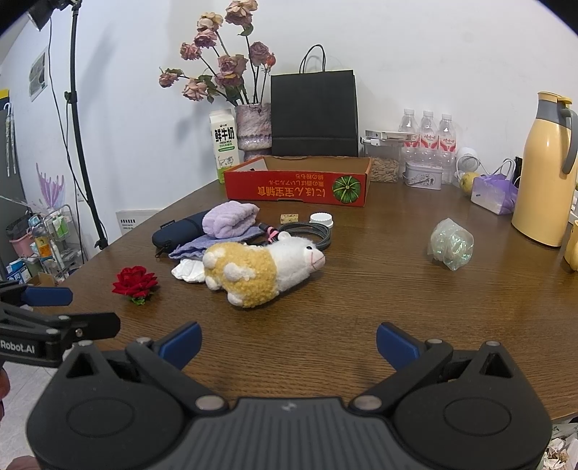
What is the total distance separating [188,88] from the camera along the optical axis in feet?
1.951

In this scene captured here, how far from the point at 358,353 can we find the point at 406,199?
46.8cm

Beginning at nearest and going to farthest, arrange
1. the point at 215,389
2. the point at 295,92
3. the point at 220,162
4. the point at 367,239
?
the point at 215,389
the point at 367,239
the point at 295,92
the point at 220,162

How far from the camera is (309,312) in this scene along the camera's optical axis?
270 millimetres

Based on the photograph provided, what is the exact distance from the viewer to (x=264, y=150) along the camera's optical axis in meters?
0.768

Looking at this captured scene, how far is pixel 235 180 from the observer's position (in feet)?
1.930

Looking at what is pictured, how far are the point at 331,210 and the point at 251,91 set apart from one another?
0.580 meters

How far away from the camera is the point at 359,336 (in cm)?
23.6

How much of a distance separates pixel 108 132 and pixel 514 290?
5.096ft

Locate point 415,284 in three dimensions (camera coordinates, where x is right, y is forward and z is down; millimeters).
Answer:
(148, 295, 28)

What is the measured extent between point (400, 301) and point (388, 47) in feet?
2.559

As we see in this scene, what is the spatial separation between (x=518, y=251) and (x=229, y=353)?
478mm

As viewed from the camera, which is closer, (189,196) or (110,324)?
(110,324)

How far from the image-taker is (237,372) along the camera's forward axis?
20.8 centimetres

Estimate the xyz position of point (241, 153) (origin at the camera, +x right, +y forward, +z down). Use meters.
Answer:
(-0.157, 0.812, -0.346)

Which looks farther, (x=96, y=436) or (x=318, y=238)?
(x=318, y=238)

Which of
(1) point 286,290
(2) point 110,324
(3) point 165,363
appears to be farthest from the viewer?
(1) point 286,290

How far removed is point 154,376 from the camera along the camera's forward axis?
0.063m

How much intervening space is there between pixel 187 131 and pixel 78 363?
1.055m

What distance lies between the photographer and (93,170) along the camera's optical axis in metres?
1.134

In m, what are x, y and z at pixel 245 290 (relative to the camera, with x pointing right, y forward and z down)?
(-0.043, 0.253, 0.028)

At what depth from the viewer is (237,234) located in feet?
1.339

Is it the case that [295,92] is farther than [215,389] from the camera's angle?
Yes
